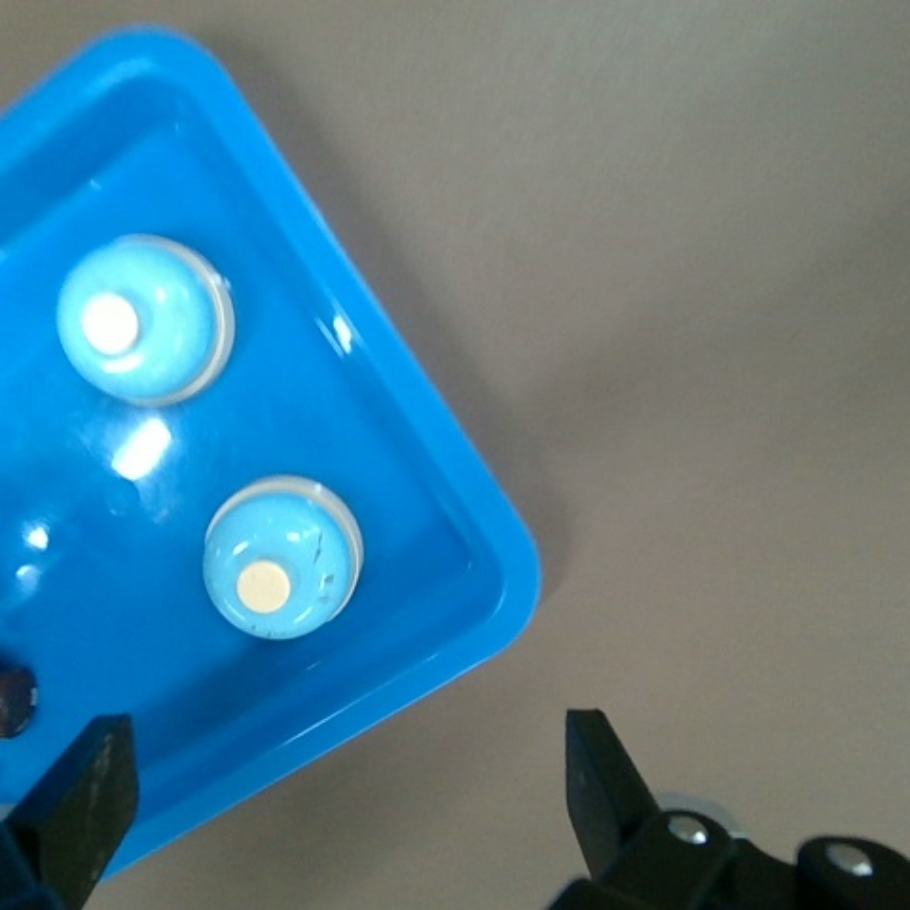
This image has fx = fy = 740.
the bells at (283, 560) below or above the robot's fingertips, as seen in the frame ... above
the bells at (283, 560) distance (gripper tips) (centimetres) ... 12
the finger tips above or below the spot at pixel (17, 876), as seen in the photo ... above
